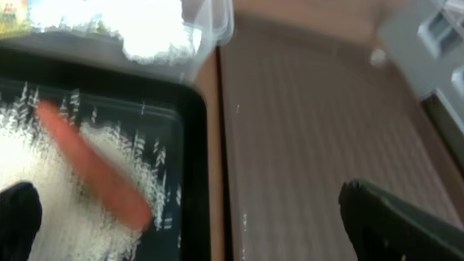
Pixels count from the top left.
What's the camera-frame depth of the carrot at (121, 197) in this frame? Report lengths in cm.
It's roughly 23cm from the lens.
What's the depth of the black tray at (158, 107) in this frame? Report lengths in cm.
It's roughly 32cm from the lens.
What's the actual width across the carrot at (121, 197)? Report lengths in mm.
21mm or so.
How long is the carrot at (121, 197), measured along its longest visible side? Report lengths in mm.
Looks like 129mm.
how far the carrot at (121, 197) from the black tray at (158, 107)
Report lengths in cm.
Roughly 11cm.
